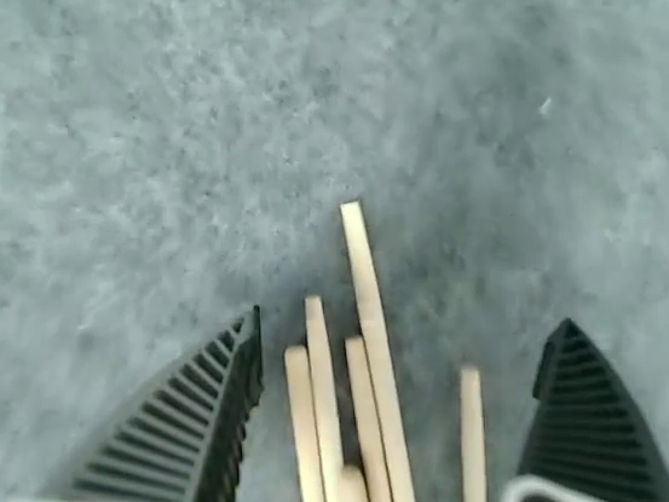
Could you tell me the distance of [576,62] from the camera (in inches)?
5.47

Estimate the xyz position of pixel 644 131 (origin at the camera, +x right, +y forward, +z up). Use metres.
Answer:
(0.081, 0.146, 0.031)

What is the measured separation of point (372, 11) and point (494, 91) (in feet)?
0.116

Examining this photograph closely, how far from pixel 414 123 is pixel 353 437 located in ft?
0.263

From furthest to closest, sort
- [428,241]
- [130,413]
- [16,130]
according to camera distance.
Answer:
[428,241] > [16,130] > [130,413]

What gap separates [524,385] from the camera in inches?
5.91

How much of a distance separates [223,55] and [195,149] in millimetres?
21

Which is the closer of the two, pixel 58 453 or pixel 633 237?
pixel 58 453

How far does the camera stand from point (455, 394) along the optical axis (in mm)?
146

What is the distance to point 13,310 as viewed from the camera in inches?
4.61

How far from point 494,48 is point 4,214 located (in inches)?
4.60

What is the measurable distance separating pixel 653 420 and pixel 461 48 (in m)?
0.121

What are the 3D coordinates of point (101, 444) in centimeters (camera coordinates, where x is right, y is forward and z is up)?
(-3.7, 8.5, -3.0)

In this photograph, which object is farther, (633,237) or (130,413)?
(633,237)

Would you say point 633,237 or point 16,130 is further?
point 633,237

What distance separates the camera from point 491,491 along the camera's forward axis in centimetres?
15.3

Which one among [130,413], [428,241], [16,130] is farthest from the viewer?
[428,241]

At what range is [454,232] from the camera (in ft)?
0.453

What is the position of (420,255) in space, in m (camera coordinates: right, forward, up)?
(0.021, 0.137, -0.001)

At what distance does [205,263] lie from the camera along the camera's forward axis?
12.5cm

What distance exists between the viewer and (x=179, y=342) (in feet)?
0.416

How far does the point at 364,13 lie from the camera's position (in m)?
0.125

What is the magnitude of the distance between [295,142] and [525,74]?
59 mm
